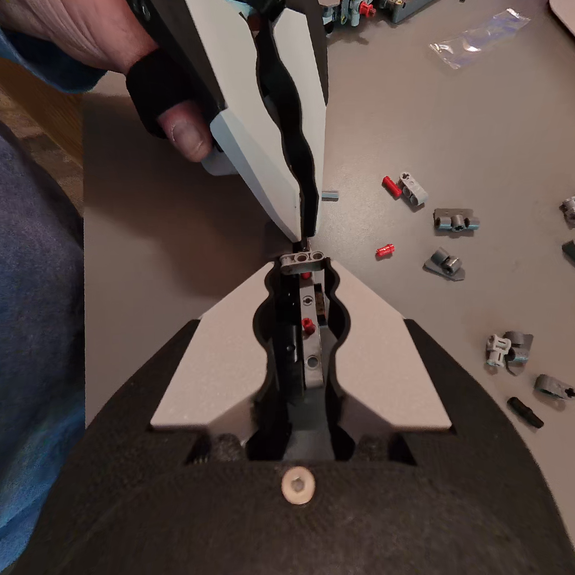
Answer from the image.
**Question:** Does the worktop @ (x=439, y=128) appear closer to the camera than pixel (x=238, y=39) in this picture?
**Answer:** nope

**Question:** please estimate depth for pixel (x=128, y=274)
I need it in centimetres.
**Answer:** approximately 17.8 cm

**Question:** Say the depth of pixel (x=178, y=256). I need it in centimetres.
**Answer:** approximately 18.0 cm

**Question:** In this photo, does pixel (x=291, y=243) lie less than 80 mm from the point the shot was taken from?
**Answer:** nope

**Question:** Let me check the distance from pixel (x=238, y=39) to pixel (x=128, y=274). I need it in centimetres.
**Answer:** approximately 13.6 cm

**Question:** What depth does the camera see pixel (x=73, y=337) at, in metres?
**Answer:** approximately 0.175 m

